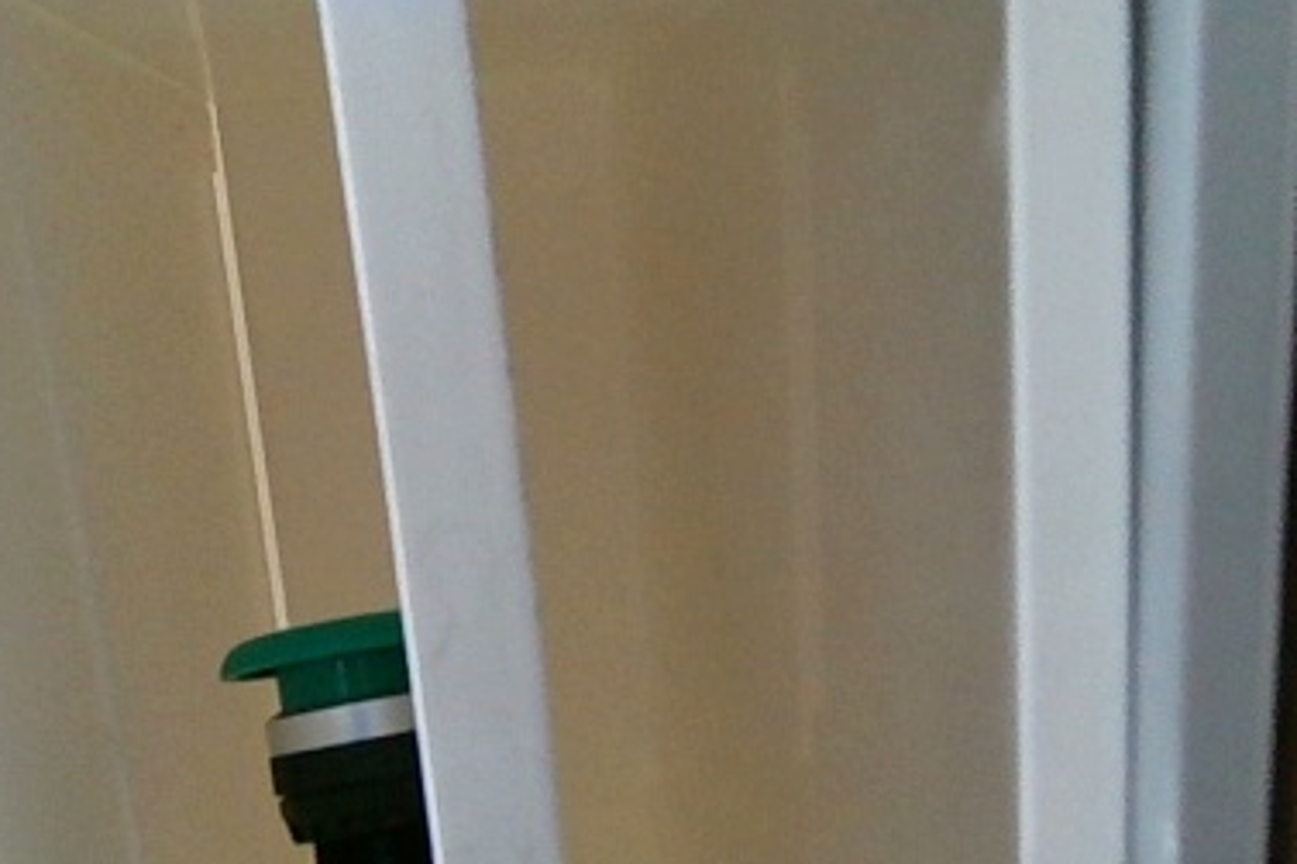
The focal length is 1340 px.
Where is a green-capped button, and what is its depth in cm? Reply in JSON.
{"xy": [328, 662], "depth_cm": 18.3}
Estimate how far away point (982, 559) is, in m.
0.163
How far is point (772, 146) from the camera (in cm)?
24.4
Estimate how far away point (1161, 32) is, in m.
0.129
